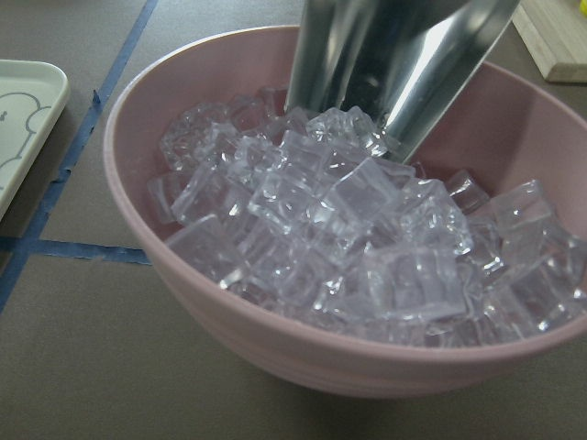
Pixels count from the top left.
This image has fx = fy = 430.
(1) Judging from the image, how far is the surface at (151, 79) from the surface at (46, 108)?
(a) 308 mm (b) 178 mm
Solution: (b)
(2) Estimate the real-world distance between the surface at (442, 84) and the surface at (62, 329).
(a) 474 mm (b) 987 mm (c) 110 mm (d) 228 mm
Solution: (d)
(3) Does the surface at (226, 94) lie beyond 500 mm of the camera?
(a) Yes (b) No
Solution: (b)
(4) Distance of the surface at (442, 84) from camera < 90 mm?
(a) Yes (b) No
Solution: (b)
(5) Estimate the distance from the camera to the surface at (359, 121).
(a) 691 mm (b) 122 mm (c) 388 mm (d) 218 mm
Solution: (d)
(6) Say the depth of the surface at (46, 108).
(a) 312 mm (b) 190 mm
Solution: (a)
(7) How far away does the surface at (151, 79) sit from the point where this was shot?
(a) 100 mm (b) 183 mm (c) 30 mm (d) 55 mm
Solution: (b)
